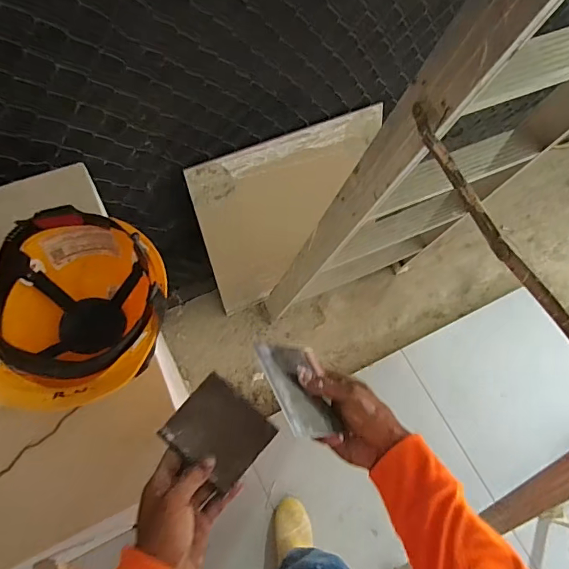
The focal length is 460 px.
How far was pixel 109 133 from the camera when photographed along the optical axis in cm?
92.2

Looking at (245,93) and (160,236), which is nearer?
(245,93)

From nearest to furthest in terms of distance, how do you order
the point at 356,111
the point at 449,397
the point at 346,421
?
1. the point at 346,421
2. the point at 356,111
3. the point at 449,397

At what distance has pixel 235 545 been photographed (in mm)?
1260

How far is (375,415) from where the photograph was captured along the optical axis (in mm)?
481

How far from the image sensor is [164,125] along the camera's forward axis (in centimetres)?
101.8

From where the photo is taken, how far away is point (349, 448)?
503 mm

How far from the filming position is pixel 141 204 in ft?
3.825

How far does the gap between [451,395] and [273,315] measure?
698 mm

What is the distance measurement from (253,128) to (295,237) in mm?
422

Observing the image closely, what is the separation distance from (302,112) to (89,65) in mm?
553

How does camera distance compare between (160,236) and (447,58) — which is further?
(160,236)

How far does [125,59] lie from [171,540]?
778mm

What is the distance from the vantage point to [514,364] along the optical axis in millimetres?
1468

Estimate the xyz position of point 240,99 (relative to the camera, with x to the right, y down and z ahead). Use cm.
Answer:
(-10.0, -42.4, 104.6)

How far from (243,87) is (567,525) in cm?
152.5

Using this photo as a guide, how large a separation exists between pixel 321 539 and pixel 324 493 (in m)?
0.120

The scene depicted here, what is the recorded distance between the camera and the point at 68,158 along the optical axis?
37.30 inches

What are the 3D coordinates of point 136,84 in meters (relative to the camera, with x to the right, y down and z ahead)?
(-0.284, -0.383, 0.875)

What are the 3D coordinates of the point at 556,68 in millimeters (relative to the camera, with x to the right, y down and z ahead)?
(332, -264, 558)

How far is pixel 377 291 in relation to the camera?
5.413ft

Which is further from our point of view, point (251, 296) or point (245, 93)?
point (251, 296)

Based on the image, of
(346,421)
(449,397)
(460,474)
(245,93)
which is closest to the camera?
(346,421)
